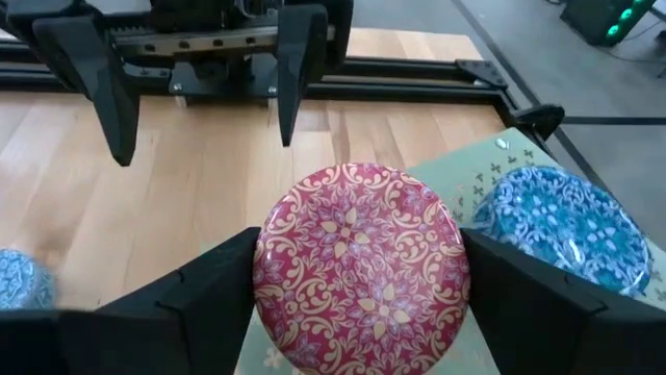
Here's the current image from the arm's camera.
Need depth of the surface at <37, 303> from the camera. -> 0.227 m.
Need depth of the surface at <333, 59> from the camera. -> 0.232 m.
Need depth of the surface at <480, 115> from the camera. -> 0.459 m.
Need depth of the surface at <255, 103> from the camera. -> 0.420 m.
Need depth of the surface at <507, 327> from the camera. -> 0.080 m.
Need depth of the surface at <304, 115> from the camera. -> 0.419 m.
please estimate depth for the surface at <464, 193> -> 0.185 m.
How long would a straight line from the surface at <255, 103> to the surface at <480, 115> be? -> 0.299 m.
